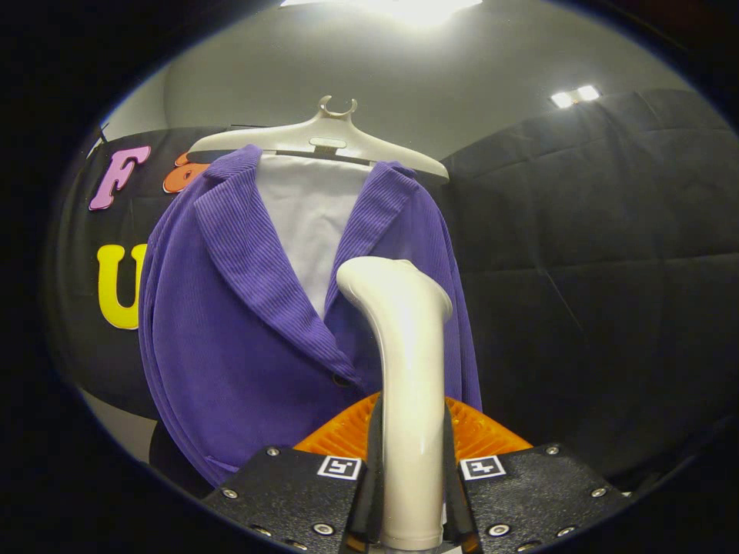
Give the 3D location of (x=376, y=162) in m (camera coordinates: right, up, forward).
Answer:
(0.003, 0.180, 0.315)

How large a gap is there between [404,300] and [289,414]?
17.0 centimetres

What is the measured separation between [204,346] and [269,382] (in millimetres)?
70

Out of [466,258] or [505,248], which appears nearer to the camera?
[505,248]

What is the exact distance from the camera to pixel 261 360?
0.649 feet

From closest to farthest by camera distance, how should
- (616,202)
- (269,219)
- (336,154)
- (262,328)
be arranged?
(262,328) → (269,219) → (336,154) → (616,202)

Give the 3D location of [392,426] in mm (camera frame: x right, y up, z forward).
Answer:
(7, -79, 97)

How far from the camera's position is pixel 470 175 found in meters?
0.831

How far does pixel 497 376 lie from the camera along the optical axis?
606 millimetres

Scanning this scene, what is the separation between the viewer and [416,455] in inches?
3.20

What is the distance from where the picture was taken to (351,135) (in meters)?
0.309

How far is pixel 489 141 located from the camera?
2.469 ft

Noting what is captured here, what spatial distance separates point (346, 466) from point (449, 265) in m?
0.278

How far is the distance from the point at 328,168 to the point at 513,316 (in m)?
0.607

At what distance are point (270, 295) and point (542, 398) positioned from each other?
2.228ft

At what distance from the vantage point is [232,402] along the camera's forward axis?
0.178 metres

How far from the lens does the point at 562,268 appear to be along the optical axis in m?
0.482

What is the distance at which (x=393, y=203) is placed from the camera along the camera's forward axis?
266 millimetres

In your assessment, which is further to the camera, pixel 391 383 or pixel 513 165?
pixel 513 165

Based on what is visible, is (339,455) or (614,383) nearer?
(339,455)

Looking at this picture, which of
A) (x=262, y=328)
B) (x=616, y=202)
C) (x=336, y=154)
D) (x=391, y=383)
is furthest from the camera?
(x=616, y=202)

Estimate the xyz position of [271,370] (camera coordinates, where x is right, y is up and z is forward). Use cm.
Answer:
(-9.0, -9.2, 19.8)

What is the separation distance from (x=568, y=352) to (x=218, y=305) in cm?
67.2
